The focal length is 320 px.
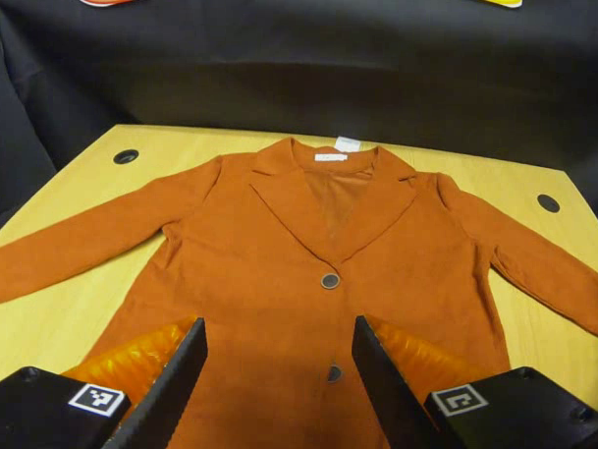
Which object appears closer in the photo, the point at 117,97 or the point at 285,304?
the point at 285,304

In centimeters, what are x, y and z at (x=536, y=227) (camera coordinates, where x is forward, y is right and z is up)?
(40.5, 38.7, -1.7)

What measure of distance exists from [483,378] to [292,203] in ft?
1.259

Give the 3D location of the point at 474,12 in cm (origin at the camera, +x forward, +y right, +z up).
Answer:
(29.6, 26.0, 33.2)

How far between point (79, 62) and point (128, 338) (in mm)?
615

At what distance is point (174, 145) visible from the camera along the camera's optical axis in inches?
22.57

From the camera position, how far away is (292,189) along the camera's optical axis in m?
0.466

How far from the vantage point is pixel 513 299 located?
31.6 centimetres

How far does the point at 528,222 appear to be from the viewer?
414mm

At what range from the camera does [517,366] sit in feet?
0.817

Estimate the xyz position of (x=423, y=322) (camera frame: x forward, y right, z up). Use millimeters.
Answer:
(305, 133, -122)

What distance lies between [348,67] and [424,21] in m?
0.148

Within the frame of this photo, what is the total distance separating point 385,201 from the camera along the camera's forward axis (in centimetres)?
44.5

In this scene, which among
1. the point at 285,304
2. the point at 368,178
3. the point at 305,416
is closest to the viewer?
the point at 305,416

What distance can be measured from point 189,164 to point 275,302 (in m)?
0.336

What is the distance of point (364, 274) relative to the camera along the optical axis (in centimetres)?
35.4

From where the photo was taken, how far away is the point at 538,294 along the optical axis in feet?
1.024

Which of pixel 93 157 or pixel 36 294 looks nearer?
pixel 36 294

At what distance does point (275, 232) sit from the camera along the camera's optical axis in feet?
1.334

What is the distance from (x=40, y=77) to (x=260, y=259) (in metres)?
0.719

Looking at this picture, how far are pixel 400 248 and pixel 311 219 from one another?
12.4cm

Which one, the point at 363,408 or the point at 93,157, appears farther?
the point at 93,157

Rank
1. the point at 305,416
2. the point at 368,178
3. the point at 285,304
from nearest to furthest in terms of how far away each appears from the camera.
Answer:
1. the point at 305,416
2. the point at 285,304
3. the point at 368,178
